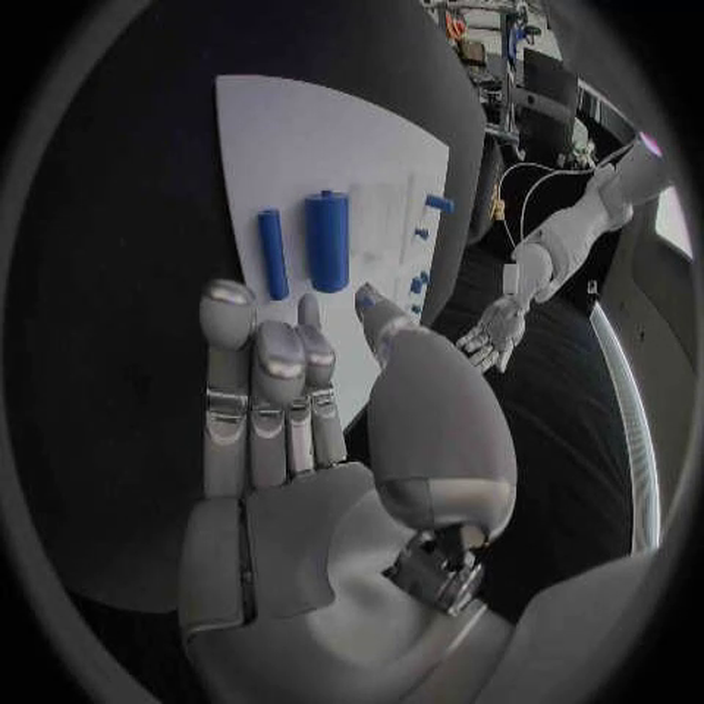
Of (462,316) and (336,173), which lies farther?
(462,316)

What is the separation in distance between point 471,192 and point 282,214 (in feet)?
2.15

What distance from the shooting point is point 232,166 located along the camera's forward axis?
0.09 metres

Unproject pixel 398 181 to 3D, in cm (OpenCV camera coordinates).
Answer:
(6.2, -16.3, 19.9)

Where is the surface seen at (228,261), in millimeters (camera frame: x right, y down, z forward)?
(-80, -48, 114)

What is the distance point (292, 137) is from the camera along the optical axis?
10.3 centimetres

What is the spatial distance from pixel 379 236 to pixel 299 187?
0.377 ft

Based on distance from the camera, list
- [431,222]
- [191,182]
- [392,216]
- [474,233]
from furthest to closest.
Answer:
[474,233] → [431,222] → [392,216] → [191,182]

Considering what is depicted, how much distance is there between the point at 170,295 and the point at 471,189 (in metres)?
0.73

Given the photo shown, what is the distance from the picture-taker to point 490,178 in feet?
3.02

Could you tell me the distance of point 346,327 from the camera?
0.747 feet

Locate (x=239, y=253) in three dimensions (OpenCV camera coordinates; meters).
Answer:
(-0.072, -0.053, 0.116)

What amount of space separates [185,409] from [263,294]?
99mm

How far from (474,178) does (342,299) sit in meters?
0.62

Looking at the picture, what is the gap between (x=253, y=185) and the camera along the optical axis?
0.332 ft

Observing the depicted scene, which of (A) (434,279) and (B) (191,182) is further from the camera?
(A) (434,279)

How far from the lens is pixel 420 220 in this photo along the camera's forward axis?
0.893 feet

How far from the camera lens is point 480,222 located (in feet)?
3.62

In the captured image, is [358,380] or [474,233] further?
[474,233]

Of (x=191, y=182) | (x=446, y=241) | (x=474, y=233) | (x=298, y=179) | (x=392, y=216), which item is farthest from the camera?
(x=474, y=233)

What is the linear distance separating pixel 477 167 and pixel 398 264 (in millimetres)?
532

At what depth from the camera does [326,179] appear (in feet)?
0.45

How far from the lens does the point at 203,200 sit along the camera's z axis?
86 millimetres
